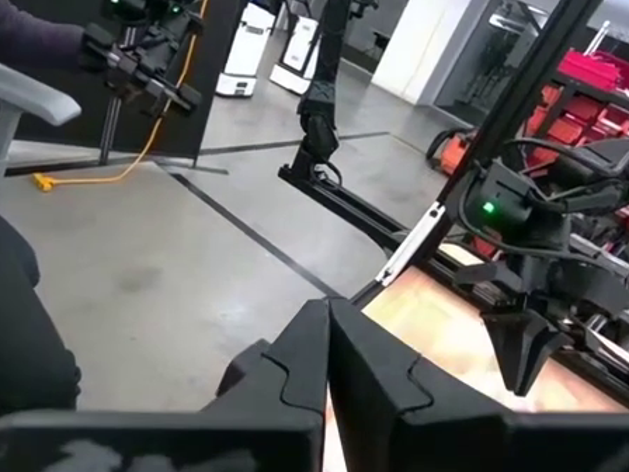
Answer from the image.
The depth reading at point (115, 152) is 225 cm.
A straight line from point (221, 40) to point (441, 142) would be 296 cm long.
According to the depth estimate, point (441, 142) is 463 cm from the camera.
